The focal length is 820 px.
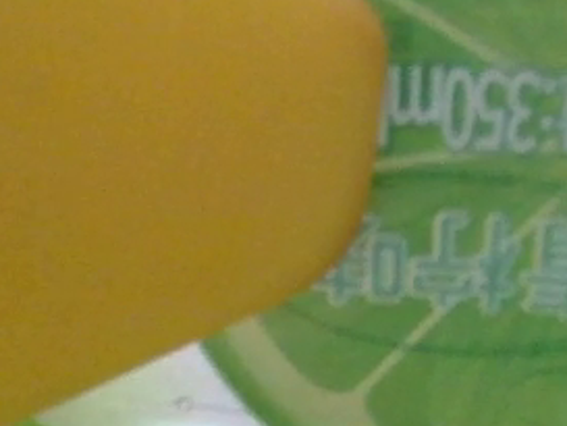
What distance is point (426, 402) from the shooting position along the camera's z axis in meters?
0.05

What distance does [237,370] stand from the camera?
2.19 inches

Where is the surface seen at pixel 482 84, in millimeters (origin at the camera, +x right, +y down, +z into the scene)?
(12, -8, 48)

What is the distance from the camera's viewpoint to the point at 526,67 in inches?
1.87

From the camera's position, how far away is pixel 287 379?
2.17 inches

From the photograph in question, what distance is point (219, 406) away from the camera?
0.06 meters

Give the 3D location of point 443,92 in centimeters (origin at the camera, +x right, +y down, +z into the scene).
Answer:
(1.0, -0.7, 4.8)

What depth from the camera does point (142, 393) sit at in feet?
0.19

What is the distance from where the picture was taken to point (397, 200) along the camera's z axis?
5.1cm

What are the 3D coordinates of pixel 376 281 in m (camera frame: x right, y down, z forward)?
(0.006, 0.004, 0.052)

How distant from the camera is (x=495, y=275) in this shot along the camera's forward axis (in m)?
0.05

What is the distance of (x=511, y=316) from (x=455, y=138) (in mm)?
12

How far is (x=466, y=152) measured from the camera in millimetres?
50
